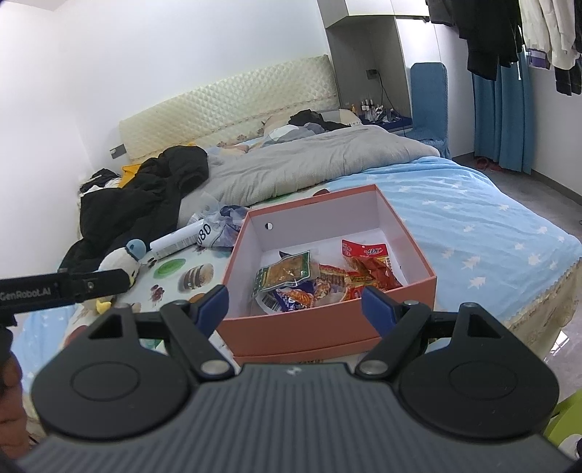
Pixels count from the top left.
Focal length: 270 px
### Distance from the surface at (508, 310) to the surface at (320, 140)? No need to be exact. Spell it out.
One hundred nine centimetres

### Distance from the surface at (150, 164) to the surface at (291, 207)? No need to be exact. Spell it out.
Seventy-nine centimetres

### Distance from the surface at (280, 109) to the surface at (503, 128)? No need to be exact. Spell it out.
One hundred eighty-five centimetres

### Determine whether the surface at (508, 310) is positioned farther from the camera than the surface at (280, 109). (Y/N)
N

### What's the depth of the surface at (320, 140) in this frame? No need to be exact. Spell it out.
One hundred twenty-five centimetres

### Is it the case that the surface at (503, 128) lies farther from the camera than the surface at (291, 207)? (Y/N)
Y

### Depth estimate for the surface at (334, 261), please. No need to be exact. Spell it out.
Fifty-eight centimetres

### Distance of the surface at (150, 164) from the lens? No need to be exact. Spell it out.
One hundred five centimetres

